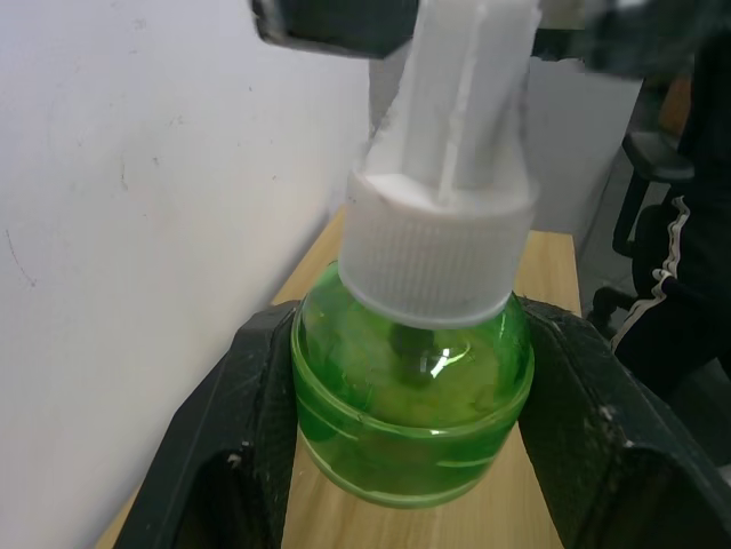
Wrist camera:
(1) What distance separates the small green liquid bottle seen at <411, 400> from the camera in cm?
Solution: 6.5 centimetres.
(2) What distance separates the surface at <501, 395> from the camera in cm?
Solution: 6.9 centimetres.
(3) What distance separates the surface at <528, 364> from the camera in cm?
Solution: 7.3 centimetres.
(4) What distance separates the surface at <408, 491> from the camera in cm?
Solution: 7.4 centimetres.
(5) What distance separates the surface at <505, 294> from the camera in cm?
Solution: 6.4 centimetres.
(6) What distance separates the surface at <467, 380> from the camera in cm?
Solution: 6.7 centimetres.
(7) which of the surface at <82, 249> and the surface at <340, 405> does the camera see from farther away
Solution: The surface at <82, 249>.
